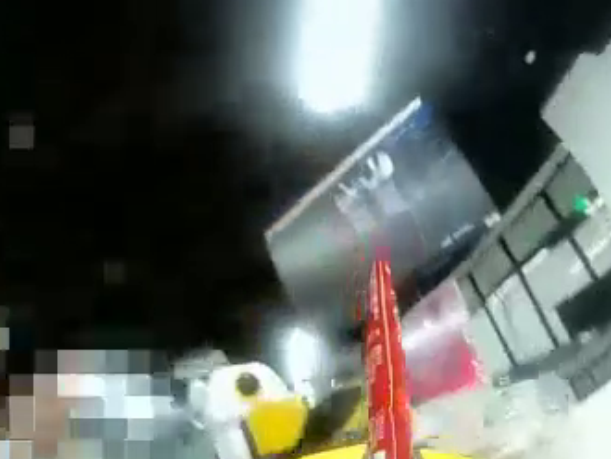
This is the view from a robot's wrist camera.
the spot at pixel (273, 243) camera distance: 3.8 feet.
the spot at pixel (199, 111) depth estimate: 6.7 feet.
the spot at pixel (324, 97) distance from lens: 6.4 feet.
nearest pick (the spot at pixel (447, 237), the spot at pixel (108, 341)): The spot at pixel (447, 237).
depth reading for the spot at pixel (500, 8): 6.0 feet.
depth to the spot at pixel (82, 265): 8.9 feet.
